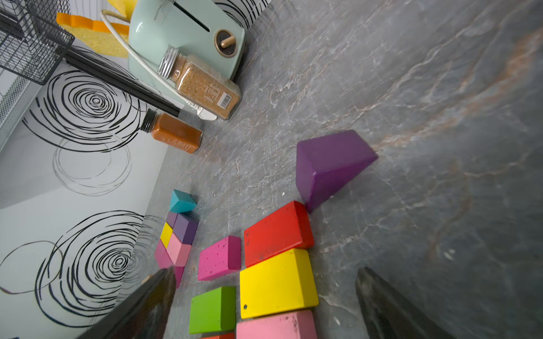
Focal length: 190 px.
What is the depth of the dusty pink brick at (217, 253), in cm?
18.4
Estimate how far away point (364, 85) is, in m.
0.138
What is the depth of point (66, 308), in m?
0.535
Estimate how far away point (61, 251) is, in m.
0.544
